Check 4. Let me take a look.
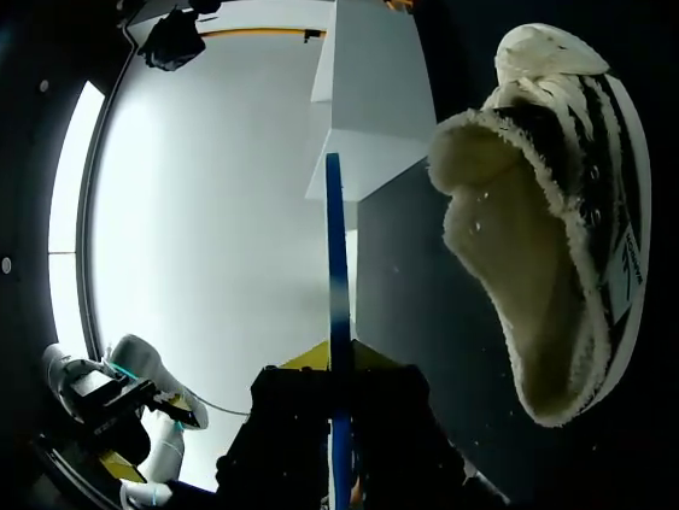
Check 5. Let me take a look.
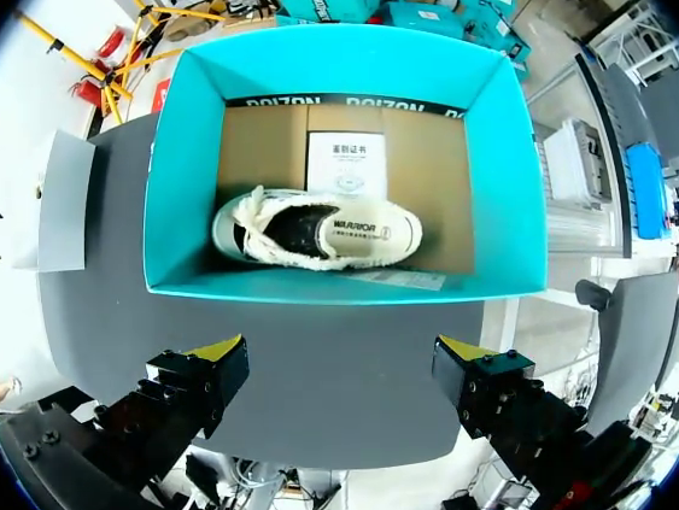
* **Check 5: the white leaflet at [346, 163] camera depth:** 0.3 m
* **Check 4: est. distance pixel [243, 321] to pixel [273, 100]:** 1.4 m
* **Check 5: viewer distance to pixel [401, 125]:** 0.3 m
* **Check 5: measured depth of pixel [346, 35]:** 0.2 m
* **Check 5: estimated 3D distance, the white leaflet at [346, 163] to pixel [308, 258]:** 0.2 m
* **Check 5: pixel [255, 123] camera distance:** 0.3 m
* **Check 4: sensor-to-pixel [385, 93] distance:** 0.3 m
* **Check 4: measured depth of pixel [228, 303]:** 1.4 m
